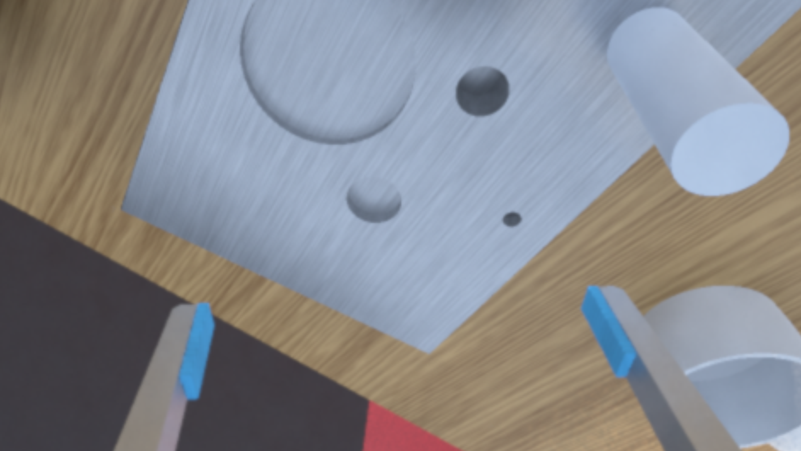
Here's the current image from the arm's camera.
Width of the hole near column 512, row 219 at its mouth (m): 0.007 metres
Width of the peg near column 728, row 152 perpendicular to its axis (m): 0.021 metres
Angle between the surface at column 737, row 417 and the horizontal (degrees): 88 degrees
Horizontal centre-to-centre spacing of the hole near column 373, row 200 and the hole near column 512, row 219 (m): 0.051 metres
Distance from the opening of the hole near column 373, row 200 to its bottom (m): 0.006 metres
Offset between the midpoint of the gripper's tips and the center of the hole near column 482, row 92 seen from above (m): 0.019 metres
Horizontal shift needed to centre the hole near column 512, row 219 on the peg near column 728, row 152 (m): 0.069 metres
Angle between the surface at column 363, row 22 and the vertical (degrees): 90 degrees
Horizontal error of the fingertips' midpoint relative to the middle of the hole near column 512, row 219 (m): 0.060 metres
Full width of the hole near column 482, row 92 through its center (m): 0.016 metres
